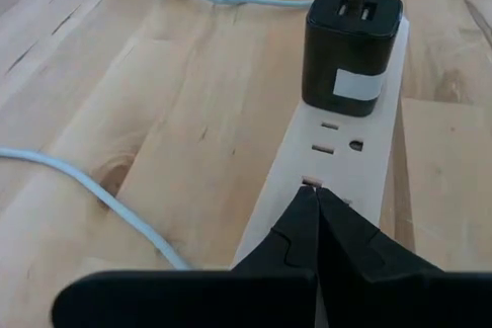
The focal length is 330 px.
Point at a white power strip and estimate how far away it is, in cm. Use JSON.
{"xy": [320, 160], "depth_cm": 14.9}
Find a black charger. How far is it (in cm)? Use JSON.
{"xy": [349, 38], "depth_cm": 13.3}
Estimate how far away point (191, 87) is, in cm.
21.5
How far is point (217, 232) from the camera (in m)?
0.16
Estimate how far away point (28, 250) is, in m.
0.15
